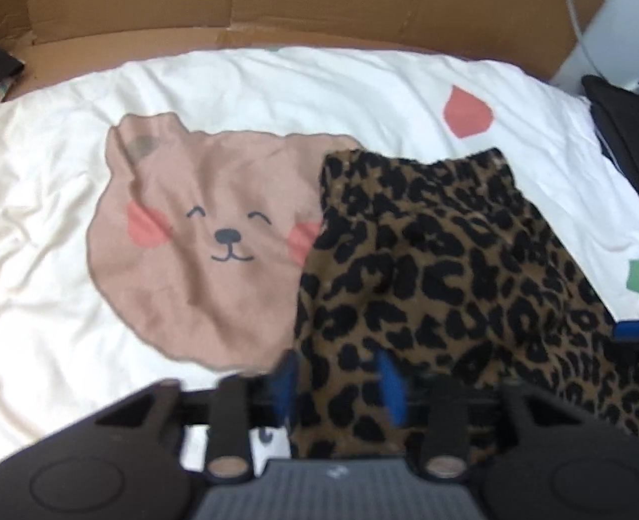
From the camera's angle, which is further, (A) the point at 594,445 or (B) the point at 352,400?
(B) the point at 352,400

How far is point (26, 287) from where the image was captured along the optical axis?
0.585ft

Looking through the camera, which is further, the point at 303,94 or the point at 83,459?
the point at 303,94

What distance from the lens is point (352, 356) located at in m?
0.182

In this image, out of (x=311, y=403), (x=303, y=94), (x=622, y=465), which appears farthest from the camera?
(x=303, y=94)

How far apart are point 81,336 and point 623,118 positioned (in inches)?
22.87

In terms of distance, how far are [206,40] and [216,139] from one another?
0.194 metres

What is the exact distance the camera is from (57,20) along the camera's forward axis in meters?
0.301

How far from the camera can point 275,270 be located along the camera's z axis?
0.694 feet

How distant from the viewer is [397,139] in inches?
10.98

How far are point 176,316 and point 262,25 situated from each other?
0.354 m

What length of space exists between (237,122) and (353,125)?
3.48 inches

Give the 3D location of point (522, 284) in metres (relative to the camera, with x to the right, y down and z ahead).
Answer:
(0.115, 0.014, 0.192)

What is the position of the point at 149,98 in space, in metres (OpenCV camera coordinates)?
(-0.138, -0.129, 0.261)

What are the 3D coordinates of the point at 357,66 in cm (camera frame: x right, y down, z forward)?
(3.3, -17.9, 31.5)

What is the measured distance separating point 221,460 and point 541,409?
7.3 centimetres

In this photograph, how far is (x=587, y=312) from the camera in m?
0.223

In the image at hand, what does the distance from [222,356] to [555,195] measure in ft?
0.962

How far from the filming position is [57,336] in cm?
17.2

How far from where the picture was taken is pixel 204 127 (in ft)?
0.840

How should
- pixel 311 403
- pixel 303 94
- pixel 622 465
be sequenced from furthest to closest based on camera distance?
1. pixel 303 94
2. pixel 311 403
3. pixel 622 465

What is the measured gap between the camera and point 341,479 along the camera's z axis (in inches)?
2.19

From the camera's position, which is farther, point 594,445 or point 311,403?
point 311,403
